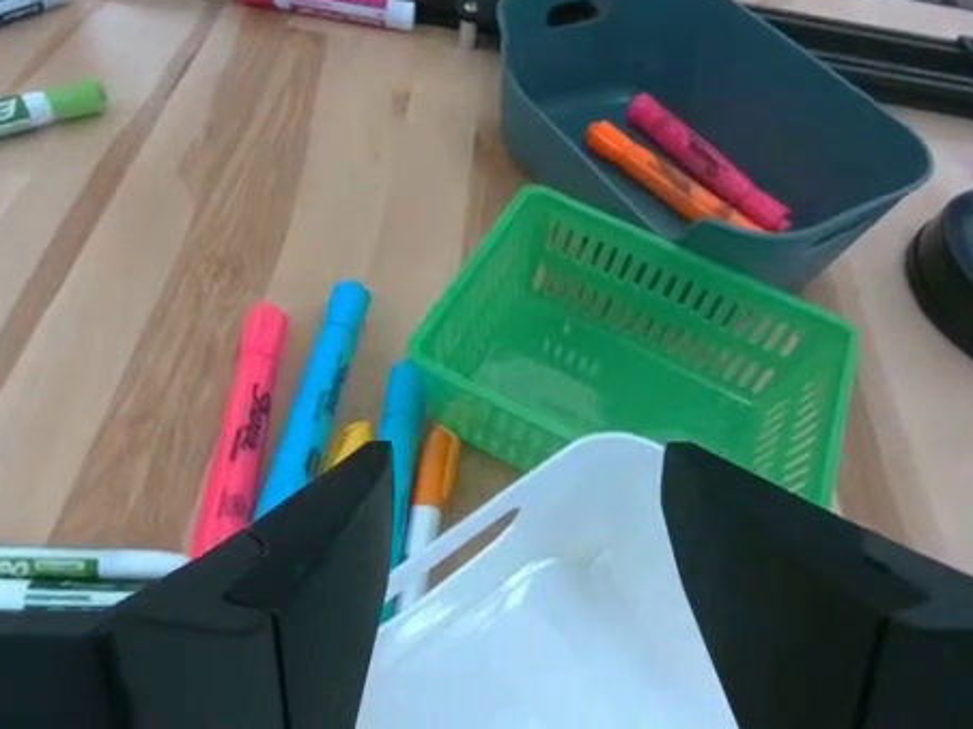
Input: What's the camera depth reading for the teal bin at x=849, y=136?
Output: 34.8 centimeters
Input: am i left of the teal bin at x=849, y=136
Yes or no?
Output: yes
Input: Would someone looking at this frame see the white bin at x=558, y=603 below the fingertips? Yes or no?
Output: yes
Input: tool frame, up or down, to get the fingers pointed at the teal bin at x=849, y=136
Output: up
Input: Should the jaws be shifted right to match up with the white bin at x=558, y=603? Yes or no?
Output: yes
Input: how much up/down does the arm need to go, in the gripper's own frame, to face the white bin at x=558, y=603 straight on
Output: 12.0 centimeters down
